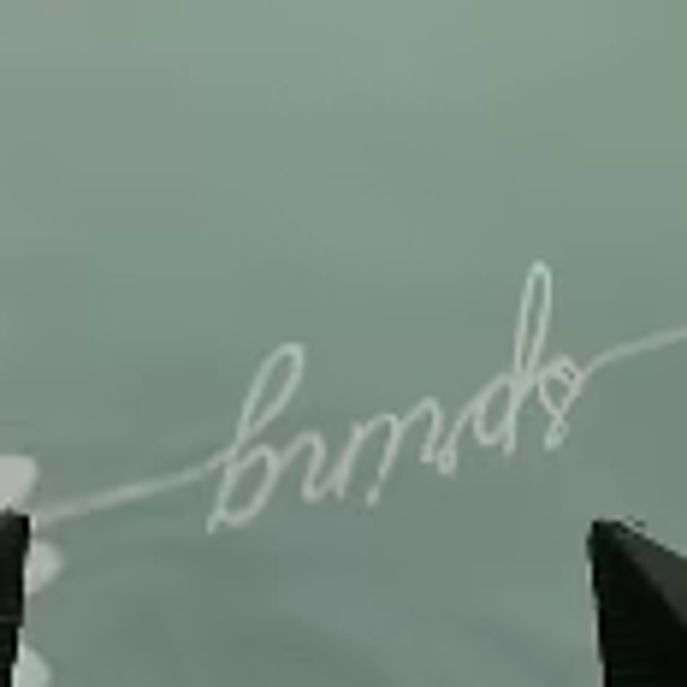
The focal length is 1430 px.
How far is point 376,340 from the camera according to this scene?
1.062 ft

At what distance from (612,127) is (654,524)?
98mm

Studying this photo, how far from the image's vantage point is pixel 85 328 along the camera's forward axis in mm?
300

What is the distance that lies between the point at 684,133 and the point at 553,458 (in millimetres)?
86

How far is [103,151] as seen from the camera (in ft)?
0.982

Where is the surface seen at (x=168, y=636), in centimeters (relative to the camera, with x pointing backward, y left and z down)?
(-31.2, 3.8, 6.4)

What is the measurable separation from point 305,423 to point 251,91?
0.244 feet

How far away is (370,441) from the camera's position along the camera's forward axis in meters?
0.325

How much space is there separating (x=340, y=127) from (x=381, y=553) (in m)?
0.098

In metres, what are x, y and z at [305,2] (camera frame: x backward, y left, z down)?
(-0.313, 0.008, -0.075)

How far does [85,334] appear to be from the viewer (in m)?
0.300

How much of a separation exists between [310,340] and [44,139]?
0.239 feet

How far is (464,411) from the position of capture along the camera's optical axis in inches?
13.11

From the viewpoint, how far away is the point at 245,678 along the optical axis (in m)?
0.319

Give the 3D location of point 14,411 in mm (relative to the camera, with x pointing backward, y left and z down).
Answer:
(-296, 69, 14)

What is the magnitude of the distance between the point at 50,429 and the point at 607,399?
134mm

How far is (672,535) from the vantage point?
13.98 inches

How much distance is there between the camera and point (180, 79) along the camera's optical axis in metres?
0.304
